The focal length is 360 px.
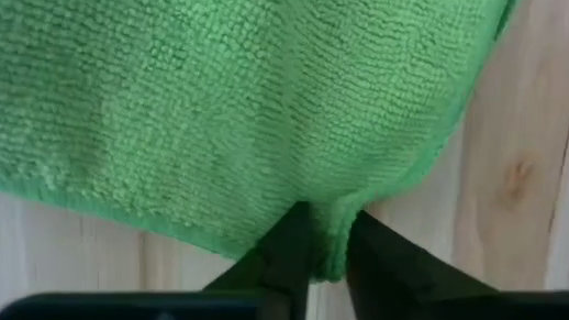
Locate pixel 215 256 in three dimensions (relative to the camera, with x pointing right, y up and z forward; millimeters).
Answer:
(-21, -29, 109)

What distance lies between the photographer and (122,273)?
0.354 feet

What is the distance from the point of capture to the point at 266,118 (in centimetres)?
9.7

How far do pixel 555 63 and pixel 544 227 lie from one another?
0.058 m

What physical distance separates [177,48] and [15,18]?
0.124ft

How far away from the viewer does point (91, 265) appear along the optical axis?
0.106m

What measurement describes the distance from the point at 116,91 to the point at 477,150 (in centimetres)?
11.0

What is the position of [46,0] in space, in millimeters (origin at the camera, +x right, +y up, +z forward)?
(-57, 39, 86)

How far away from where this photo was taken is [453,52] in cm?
10.2

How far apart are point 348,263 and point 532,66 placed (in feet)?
0.284

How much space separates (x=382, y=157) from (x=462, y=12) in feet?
0.155

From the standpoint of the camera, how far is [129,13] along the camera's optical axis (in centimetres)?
8.9

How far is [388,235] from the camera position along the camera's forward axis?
0.266 ft

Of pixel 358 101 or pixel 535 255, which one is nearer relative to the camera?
pixel 358 101

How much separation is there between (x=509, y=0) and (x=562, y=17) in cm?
2.2

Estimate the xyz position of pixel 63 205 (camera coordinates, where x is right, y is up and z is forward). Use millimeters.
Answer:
(-58, -12, 95)

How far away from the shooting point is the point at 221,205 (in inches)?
3.99

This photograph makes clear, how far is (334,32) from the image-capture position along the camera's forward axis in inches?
3.82

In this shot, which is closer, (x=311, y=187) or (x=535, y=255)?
(x=311, y=187)

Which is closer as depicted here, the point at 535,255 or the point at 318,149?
the point at 318,149

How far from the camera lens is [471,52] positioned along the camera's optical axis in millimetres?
103
